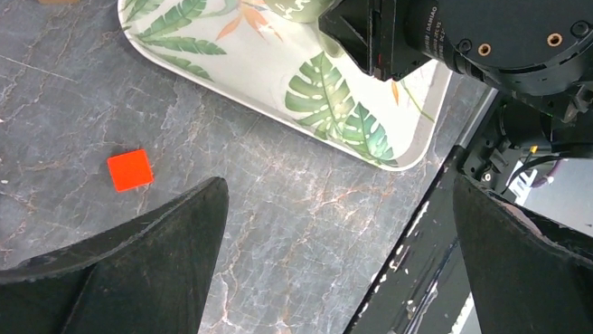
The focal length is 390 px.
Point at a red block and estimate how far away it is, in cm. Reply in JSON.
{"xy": [127, 165], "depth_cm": 27.7}
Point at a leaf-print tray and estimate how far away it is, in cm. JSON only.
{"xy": [200, 24], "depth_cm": 32.3}
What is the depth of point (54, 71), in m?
0.280
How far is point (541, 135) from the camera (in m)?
0.430
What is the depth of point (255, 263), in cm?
34.0
